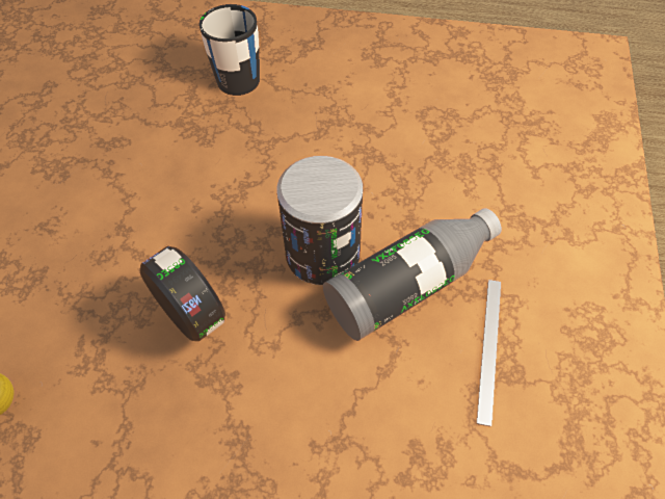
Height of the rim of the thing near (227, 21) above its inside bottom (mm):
77mm
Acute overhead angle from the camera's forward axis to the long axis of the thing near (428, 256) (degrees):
57 deg
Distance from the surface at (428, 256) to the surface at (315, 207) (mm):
113mm
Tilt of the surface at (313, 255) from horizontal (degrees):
90 deg
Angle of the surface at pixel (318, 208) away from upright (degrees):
90 deg
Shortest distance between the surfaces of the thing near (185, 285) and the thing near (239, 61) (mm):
256mm
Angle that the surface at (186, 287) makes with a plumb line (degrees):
62 deg
